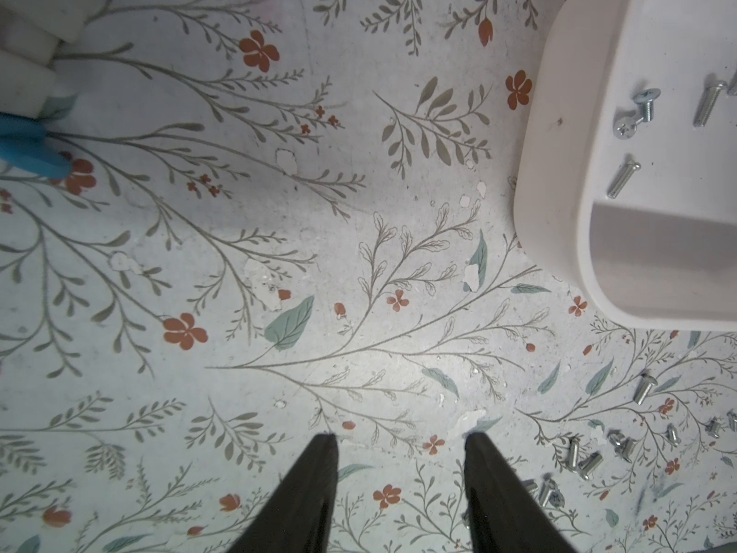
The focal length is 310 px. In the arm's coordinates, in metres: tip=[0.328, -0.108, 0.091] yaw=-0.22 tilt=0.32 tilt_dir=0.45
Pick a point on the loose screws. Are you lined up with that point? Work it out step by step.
Loose screws: pixel (588, 462)
Going straight down, the gripper lands at: (370, 326)
Gap right in the picture ~ 0.174 m
Gap up in the picture ~ -0.133 m
Picture right, in the arm's axes = (cos(yaw), sin(yaw)) = (cos(-0.22), sin(-0.22)) = (0.976, -0.218)
Picture up, in the arm's axes = (-sin(yaw), cos(yaw)) = (0.218, 0.976)
Move = gap right * picture right + gap up * picture up = 0.174 * (0.976, -0.218) + (-0.133) * (0.218, 0.976) = (0.141, -0.168) m
Goal = tip + move = (0.328, -0.108) + (0.141, -0.168) = (0.469, -0.276) m
Length of the move = sqrt(0.141**2 + (-0.168)**2) = 0.219 m
Lined up (within 0.02 m)? 0.219 >= 0.02, so no
